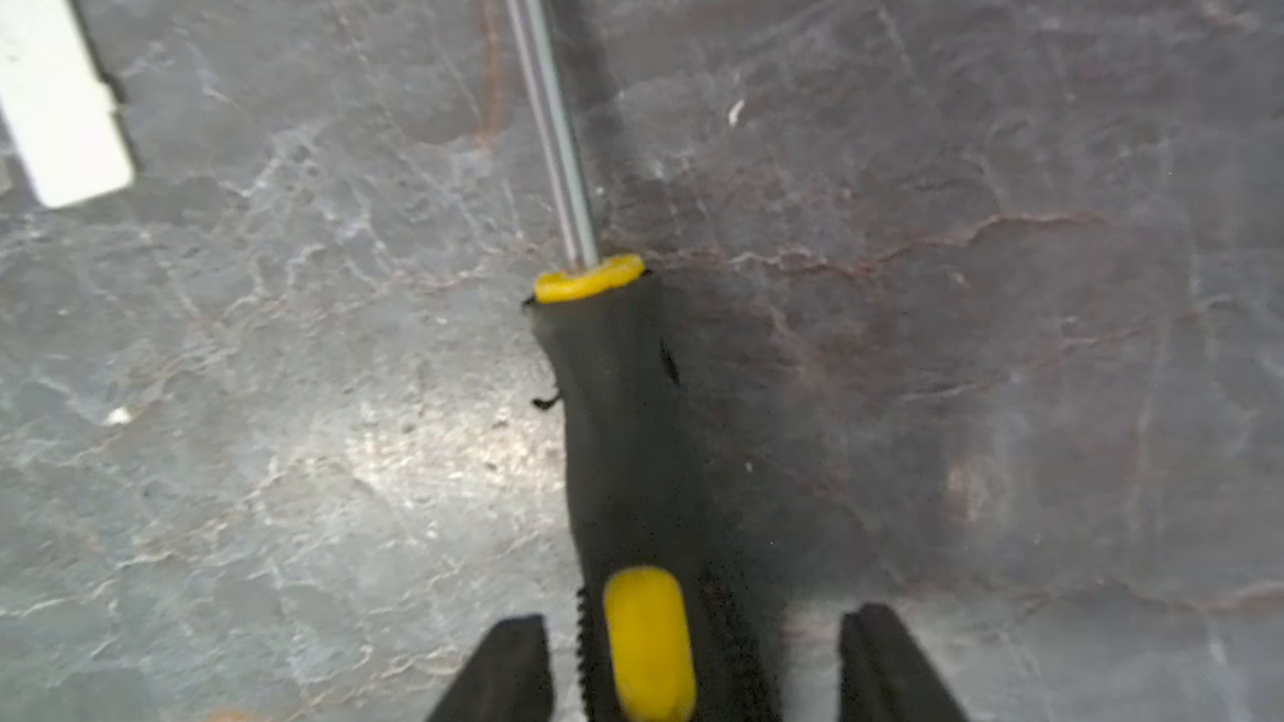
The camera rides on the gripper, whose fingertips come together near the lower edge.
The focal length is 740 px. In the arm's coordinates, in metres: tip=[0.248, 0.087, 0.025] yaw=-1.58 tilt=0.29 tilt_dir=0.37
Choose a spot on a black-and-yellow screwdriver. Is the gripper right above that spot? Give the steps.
Black-and-yellow screwdriver: at (682, 717)
Going straight down, the gripper lands at: (697, 674)
Offset right in the image ≈ -0.002 m
Offset up in the image ≈ -0.004 m
Image right, in the arm's axes = (cos(yaw), sin(yaw)) = (cos(-1.58), sin(-1.58)) = (-0.009, -1.000)
Image up, in the arm's axes = (-sin(yaw), cos(yaw)) = (1.000, -0.009)
Move = offset right × image right + offset up × image up = -0.002 × (-0.009, -1.000) + (-0.004) × (1.000, -0.009) = (-0.004, 0.002) m
New position = tip + move = (0.248, 0.087) + (-0.004, 0.002) = (0.244, 0.089) m
Distance to move = √((-0.004)² + 0.002²) = 0.004 m
Lined up (within 0.02 m)? 0.004 < 0.02, so yes
